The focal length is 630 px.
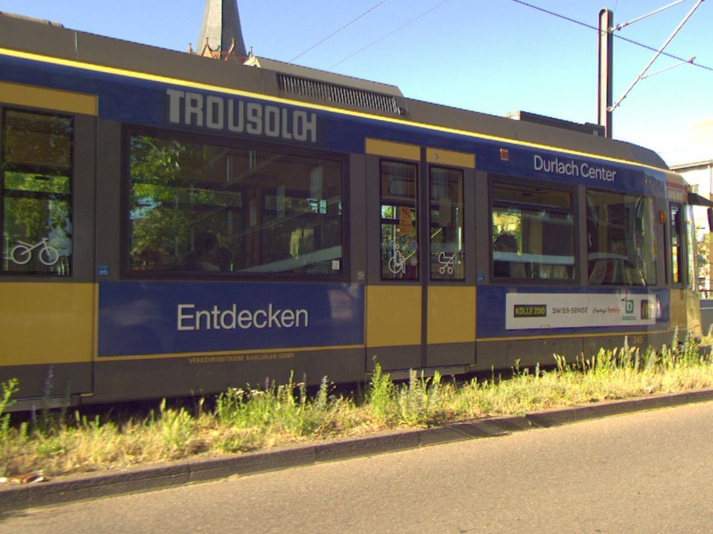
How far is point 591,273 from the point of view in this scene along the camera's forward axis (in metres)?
8.65

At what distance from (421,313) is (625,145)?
4.77 m

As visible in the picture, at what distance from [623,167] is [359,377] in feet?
15.7

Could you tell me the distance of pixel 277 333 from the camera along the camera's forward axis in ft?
19.6

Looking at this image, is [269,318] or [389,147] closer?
[269,318]

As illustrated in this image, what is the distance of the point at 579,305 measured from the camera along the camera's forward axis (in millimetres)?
8449

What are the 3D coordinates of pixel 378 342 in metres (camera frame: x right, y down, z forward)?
(0.22, 0.76, 6.65)

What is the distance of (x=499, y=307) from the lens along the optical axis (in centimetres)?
763

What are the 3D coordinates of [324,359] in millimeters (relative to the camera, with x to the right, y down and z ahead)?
(-323, 884, 6240)

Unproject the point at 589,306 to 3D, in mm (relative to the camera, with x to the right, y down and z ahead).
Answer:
(3085, 505, 8545)

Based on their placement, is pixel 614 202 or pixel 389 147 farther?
pixel 614 202

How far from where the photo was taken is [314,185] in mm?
6172

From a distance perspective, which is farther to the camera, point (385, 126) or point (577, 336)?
point (577, 336)

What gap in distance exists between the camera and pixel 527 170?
7.96 metres

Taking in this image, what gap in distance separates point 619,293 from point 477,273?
9.06ft

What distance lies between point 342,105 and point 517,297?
3.20 m

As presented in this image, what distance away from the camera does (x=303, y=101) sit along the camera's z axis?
6158mm

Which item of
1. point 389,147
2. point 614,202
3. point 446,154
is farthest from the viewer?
point 614,202

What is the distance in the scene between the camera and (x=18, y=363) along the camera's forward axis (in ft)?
15.4

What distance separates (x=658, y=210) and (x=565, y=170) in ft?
7.83

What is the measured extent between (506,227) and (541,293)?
3.28 meters

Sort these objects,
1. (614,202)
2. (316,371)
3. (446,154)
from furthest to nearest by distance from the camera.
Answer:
(614,202), (446,154), (316,371)

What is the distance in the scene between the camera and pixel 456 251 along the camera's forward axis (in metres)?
7.24
